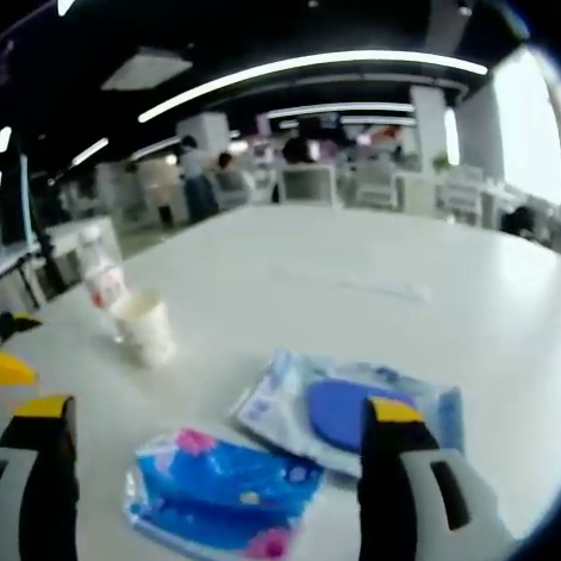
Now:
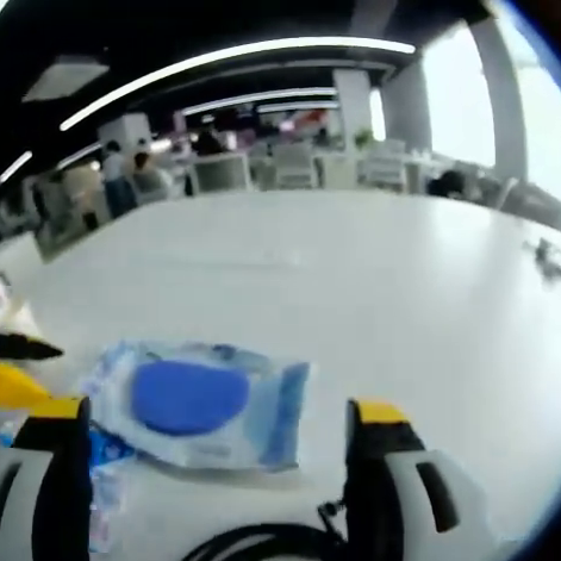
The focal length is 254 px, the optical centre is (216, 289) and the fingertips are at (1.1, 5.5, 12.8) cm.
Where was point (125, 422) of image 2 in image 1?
[310, 441]
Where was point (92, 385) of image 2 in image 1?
[259, 400]
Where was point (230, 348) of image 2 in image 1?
[392, 372]
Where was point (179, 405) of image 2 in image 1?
[356, 423]
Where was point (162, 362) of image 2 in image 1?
[332, 380]
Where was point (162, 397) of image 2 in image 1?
[340, 415]
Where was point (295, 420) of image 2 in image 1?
[458, 439]
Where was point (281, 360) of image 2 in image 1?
[438, 387]
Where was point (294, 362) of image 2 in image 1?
[448, 389]
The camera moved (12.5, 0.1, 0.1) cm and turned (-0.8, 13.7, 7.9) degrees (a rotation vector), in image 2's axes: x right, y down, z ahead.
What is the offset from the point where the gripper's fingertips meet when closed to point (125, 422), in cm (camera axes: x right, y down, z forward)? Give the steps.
In image 1: (310, 441)
Lens distortion: too large to triangulate
Estimated depth ≈ 18.3 cm
Right of the camera ≈ -7.6 cm
Down from the camera ≈ 11.2 cm
Offset = (right, down, depth) - fingertips = (-7.6, 11.2, 18.3) - (1.1, 5.5, 12.8) = (-8.7, 5.7, 5.5) cm
Is that point where the fingertips would close? no
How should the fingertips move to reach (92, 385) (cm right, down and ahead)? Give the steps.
In image 1: (259, 400)
Lens distortion: too large to triangulate
Estimated depth ≈ 21.9 cm
Right of the camera ≈ -12.4 cm
Down from the camera ≈ 9.5 cm
Offset = (right, down, depth) - fingertips = (-12.4, 9.5, 21.9) - (1.1, 5.5, 12.8) = (-13.5, 4.0, 9.1) cm
Is that point where the fingertips would close? no
